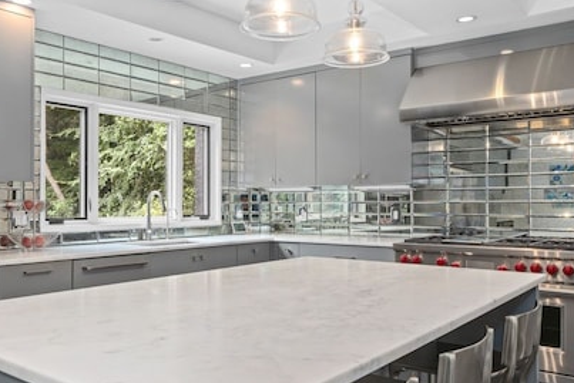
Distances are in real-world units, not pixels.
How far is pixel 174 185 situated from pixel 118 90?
1.00 m

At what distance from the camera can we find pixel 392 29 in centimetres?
445

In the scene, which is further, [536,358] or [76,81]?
[76,81]

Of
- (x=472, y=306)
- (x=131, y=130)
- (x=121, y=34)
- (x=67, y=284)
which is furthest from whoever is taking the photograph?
(x=131, y=130)

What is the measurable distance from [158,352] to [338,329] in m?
0.47

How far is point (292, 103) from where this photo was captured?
5.16 m

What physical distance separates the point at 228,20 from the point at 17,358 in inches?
150

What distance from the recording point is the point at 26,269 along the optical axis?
119 inches

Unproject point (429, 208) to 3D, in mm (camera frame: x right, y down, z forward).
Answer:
(1136, 144, 4797)

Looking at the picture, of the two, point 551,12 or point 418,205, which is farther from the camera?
point 418,205

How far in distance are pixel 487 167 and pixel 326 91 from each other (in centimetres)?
141

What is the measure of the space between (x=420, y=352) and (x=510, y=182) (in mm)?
2412

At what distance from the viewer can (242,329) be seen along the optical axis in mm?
1419

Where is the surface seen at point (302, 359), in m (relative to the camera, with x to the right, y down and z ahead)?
(0.03, 0.34, 1.16)

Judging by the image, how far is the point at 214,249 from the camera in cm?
433

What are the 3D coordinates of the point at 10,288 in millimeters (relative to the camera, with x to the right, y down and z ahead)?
(-1468, 514, 2945)

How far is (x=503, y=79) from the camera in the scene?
4.06 metres

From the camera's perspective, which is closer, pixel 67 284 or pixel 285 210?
pixel 67 284

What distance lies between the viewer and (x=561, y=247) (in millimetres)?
3694

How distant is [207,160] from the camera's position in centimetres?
540

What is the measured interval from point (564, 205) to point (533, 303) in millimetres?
2049

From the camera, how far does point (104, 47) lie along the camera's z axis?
169 inches

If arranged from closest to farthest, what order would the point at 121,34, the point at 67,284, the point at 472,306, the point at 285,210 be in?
the point at 472,306 < the point at 67,284 < the point at 121,34 < the point at 285,210
